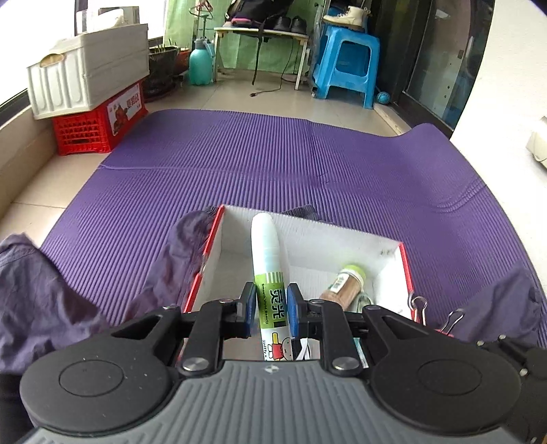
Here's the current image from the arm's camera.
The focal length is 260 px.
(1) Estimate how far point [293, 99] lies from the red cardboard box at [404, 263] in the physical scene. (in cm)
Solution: ~108.1 centimeters.
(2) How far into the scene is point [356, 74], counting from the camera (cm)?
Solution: ~122.0 centimeters.
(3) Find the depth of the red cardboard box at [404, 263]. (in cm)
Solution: ~33.9 centimeters.
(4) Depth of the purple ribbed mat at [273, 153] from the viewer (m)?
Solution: ~0.722 meters.
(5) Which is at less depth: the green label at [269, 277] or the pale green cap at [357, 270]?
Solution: The green label.
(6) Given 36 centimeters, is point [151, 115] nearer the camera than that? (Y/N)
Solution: N.
